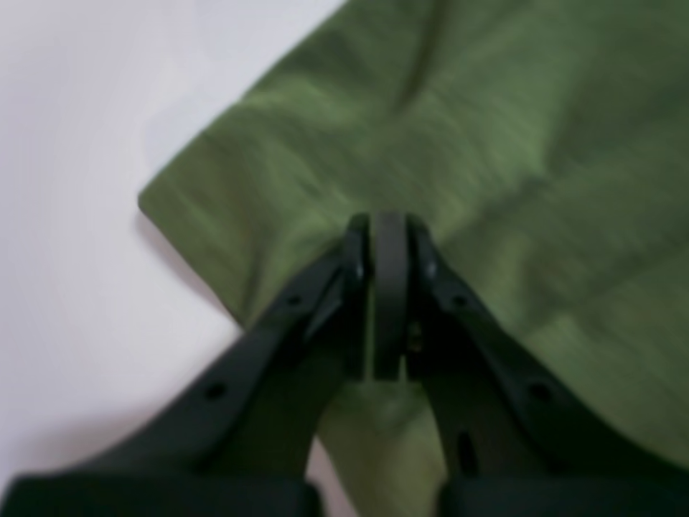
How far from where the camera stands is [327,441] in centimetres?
14.2

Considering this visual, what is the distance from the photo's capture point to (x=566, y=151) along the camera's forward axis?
0.123 m

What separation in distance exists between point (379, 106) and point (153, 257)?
10.9 cm

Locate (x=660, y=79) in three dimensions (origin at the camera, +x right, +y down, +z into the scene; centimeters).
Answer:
(9.9, -5.6, 11.3)

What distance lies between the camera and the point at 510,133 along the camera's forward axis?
0.409 ft

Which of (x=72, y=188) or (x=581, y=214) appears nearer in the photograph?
(x=581, y=214)

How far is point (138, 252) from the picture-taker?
0.171 m

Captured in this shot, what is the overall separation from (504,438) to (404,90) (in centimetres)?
12.0

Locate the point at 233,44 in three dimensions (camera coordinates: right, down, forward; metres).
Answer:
(-0.041, -0.079, 0.150)

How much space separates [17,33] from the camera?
18.7 cm

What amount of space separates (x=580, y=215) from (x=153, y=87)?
0.167 meters

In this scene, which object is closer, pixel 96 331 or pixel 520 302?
pixel 520 302

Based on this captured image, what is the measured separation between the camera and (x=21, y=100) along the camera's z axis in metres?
0.188

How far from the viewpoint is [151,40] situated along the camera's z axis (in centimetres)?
16.1

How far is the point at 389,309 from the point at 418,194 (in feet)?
0.180

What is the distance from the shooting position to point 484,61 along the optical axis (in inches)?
5.03

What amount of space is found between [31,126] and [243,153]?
0.357 feet

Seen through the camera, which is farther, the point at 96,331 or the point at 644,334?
the point at 96,331

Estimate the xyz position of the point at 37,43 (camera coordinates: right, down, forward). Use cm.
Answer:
(-13.3, -9.4, 18.3)

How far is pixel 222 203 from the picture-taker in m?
0.157

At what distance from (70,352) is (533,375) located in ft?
0.657
